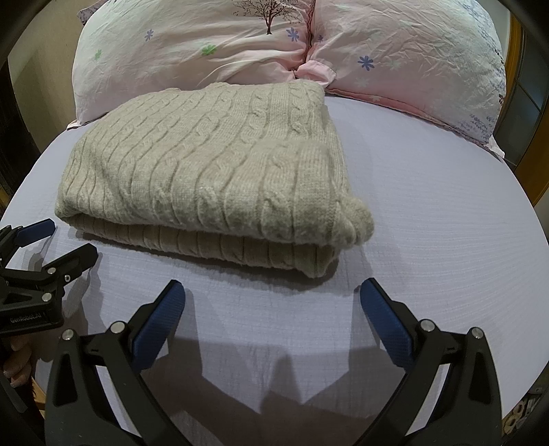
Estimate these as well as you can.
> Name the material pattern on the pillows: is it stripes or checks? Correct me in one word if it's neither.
Floral
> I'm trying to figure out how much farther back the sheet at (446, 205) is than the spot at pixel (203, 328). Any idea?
55 mm
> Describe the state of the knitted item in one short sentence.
It is loosely folded over on itself.
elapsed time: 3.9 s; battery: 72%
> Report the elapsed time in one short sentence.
The elapsed time is 3.9 s.
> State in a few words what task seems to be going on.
Folding fabric on a bed
